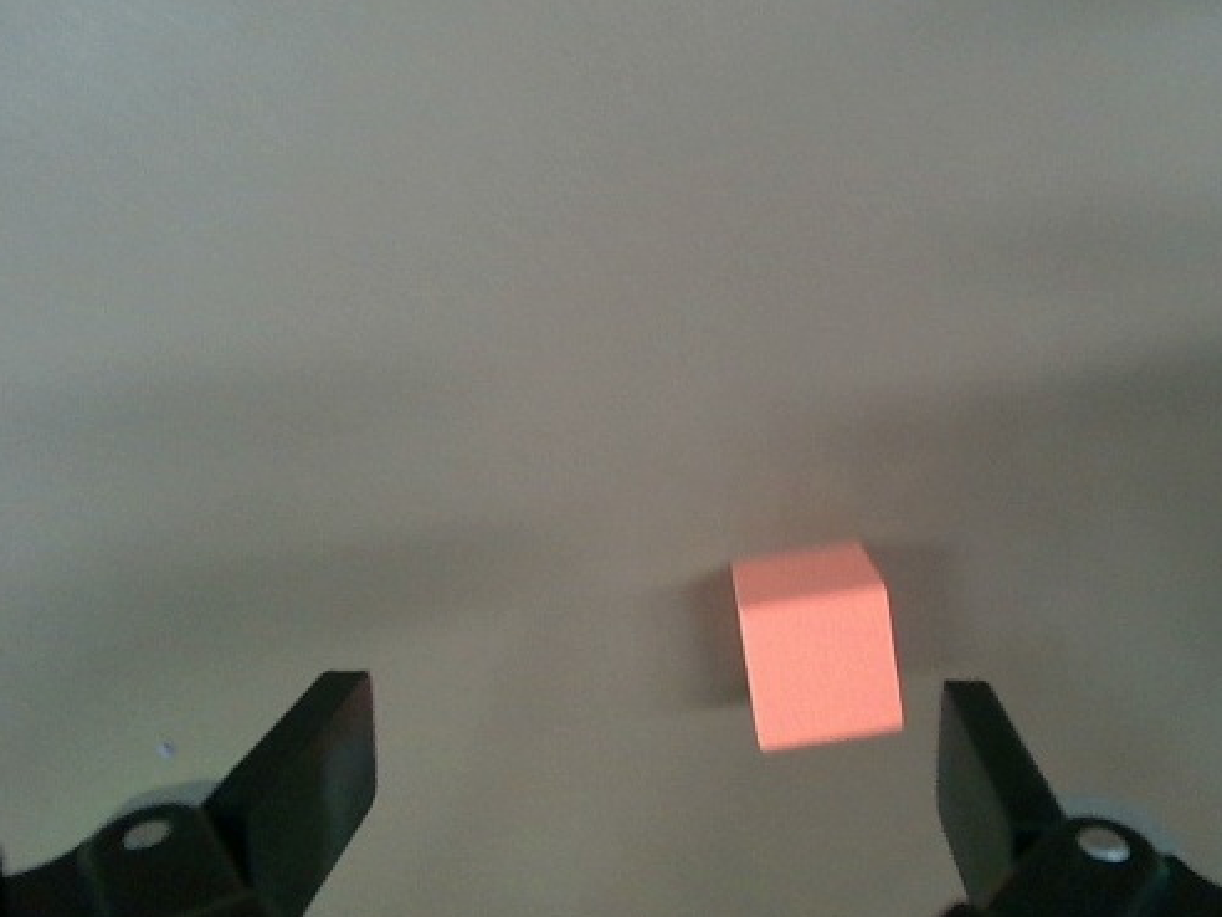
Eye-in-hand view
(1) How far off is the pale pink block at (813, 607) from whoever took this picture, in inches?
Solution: 15.0 inches
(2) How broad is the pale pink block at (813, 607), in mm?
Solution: 57 millimetres
